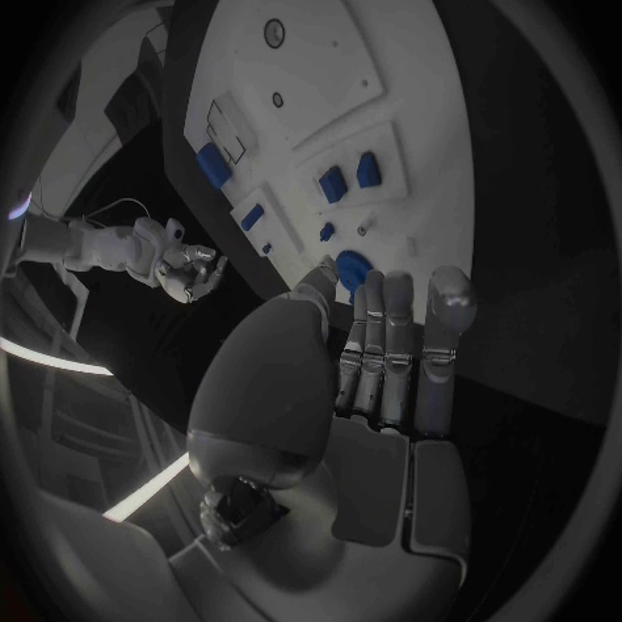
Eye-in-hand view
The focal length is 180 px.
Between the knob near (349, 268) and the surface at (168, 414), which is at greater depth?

The surface at (168, 414)

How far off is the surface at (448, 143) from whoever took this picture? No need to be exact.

8 centimeters

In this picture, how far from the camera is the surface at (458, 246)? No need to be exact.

12 centimeters

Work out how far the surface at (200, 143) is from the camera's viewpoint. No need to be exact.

22 centimeters

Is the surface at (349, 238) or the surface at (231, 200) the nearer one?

The surface at (349, 238)

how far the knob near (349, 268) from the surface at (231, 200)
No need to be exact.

26 centimeters

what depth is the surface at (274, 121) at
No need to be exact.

14 centimeters

